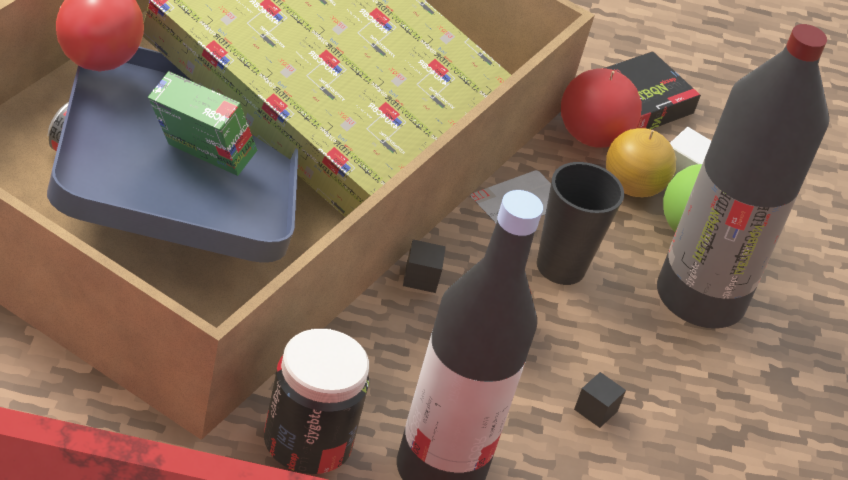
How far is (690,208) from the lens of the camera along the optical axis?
1.716 meters

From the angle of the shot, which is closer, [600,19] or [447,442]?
[447,442]

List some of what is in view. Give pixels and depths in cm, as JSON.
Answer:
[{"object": "cube", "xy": [599, 399], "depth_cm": 163.7}, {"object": "box", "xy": [203, 123], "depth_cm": 164.4}]

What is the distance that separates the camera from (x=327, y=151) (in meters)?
1.728

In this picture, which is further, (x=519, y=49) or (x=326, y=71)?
(x=519, y=49)

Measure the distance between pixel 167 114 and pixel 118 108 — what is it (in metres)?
0.094

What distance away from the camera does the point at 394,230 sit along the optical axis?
5.579 feet

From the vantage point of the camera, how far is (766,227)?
5.522ft

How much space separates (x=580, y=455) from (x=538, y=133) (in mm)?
417

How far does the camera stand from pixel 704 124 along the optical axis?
1.986m

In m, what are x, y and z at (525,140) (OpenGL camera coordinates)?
(0.101, 0.099, -1.902)

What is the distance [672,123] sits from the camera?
1977 millimetres

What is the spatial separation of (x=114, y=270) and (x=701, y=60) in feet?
2.653

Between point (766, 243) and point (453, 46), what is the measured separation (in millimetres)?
356

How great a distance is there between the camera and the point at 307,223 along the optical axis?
1.761m

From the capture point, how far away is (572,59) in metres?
1.895

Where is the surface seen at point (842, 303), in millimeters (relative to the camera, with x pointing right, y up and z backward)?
(400, -61, -1827)

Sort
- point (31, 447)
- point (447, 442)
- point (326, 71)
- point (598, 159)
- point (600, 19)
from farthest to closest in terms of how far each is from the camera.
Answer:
point (600, 19)
point (598, 159)
point (326, 71)
point (447, 442)
point (31, 447)
